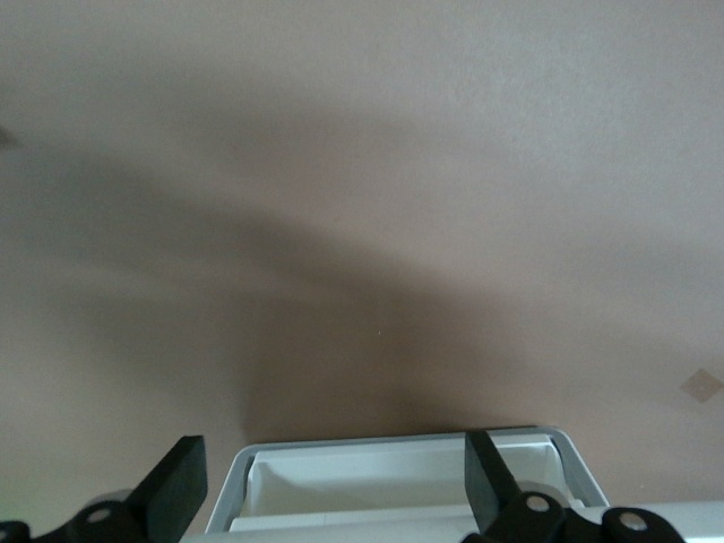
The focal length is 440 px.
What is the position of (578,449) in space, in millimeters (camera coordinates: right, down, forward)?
(189, 154, 386)

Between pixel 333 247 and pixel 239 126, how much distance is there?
103mm

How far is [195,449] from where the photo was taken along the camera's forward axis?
0.461 ft

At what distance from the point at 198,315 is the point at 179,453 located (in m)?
0.22

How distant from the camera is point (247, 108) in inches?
11.16

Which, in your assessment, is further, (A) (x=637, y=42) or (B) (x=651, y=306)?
(B) (x=651, y=306)

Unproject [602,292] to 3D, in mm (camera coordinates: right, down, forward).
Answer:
(179, 12, 329)

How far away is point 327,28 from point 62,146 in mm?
195

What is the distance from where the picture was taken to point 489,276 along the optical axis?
1.069 ft

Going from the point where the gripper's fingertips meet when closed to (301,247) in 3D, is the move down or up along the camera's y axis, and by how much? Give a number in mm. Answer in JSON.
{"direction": "up", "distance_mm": 83}

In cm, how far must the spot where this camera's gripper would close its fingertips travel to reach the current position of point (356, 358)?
19.1

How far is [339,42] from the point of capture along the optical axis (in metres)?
0.27

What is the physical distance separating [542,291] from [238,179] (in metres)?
0.24

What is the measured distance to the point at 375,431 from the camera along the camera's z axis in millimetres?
384

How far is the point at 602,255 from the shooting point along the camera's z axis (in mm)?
318

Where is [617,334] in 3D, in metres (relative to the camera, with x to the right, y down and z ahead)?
(0.198, 0.046, 0.342)

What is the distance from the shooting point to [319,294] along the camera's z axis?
13.13 inches

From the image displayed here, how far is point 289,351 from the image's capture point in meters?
0.35

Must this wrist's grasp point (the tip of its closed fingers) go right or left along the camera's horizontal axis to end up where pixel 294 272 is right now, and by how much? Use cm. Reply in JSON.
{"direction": "left", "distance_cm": 4.2}

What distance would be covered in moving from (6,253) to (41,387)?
12.1cm

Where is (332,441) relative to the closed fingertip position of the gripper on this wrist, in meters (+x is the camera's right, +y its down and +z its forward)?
(-0.019, 0.083, 0.219)

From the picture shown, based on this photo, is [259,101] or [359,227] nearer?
[259,101]

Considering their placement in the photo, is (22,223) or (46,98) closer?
(46,98)

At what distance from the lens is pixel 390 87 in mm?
277

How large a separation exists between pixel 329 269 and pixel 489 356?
0.480 ft
